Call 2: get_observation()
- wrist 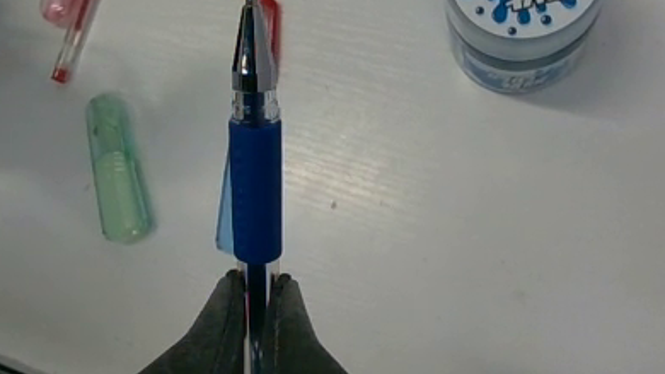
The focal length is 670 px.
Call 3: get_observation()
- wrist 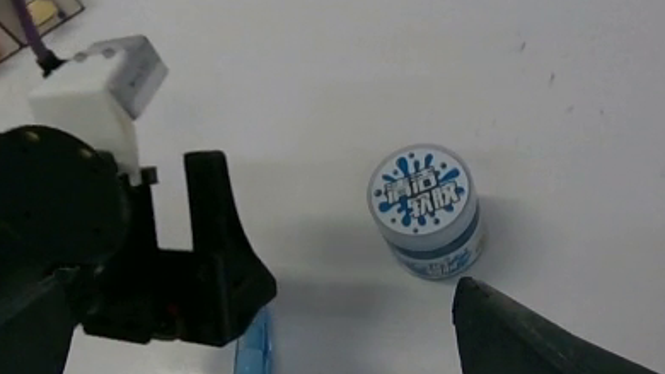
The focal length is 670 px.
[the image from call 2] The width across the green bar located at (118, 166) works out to 26 mm.
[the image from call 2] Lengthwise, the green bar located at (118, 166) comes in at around 87 mm.
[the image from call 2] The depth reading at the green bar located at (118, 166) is 368 mm.
